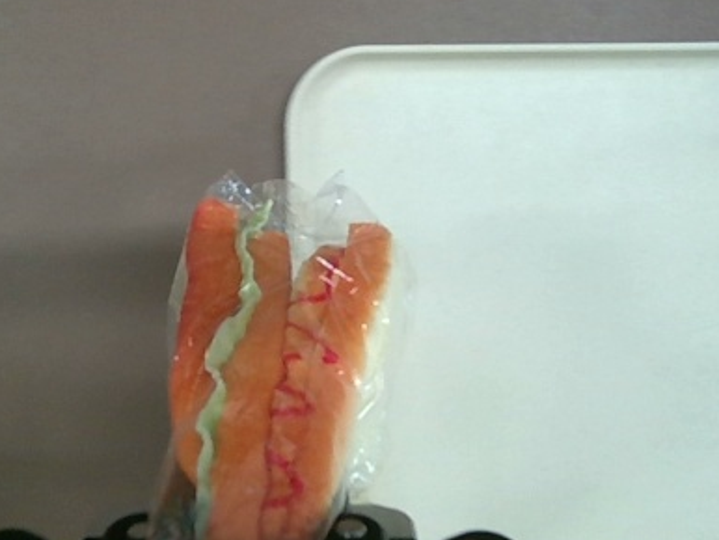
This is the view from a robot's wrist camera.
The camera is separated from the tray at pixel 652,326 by 0.333 m.
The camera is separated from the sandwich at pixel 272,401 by 0.128 m.
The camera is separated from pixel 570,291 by 0.329 m.
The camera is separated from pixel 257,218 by 0.180 m.
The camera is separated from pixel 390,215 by 0.322 m.
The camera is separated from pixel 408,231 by 0.324 m.
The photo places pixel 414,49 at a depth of 0.307 m.
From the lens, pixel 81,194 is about 0.322 m away.
